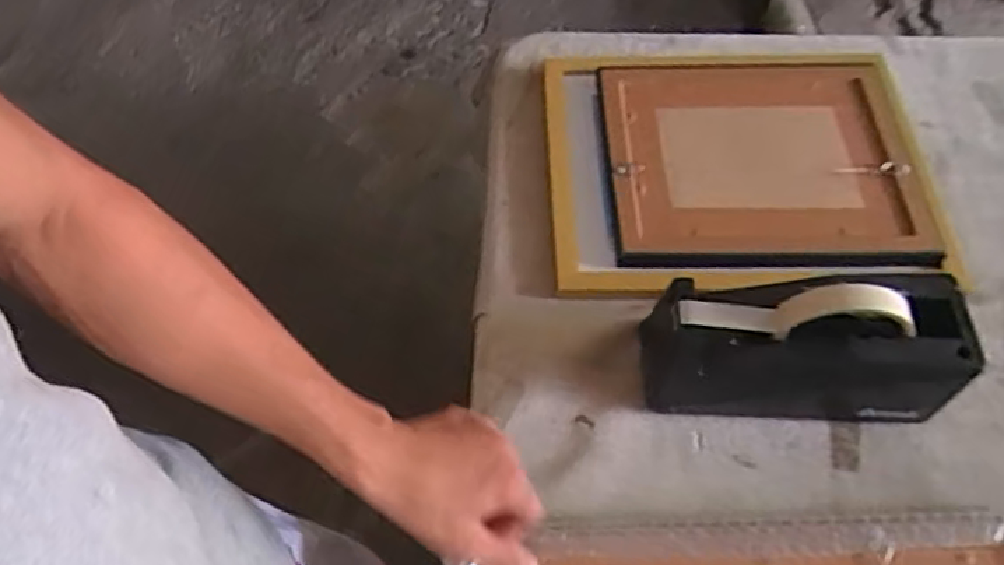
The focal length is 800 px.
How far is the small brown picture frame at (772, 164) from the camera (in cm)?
69.8
